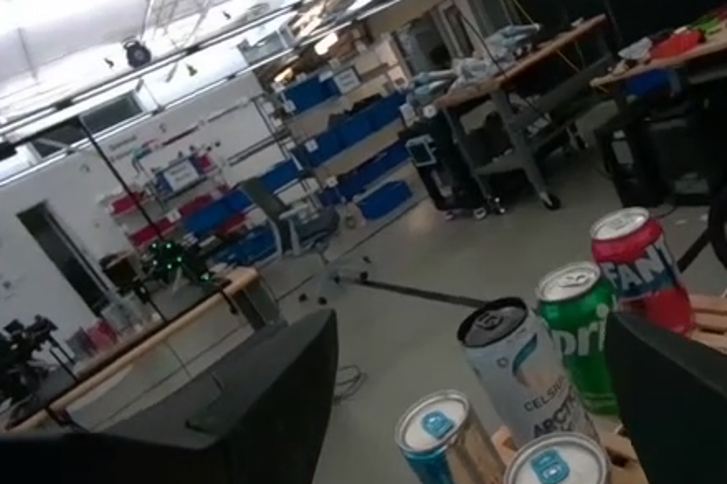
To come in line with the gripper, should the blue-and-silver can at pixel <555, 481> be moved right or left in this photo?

Left.

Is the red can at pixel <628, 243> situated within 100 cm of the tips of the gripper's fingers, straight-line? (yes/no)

Yes.

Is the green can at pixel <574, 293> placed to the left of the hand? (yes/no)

No.

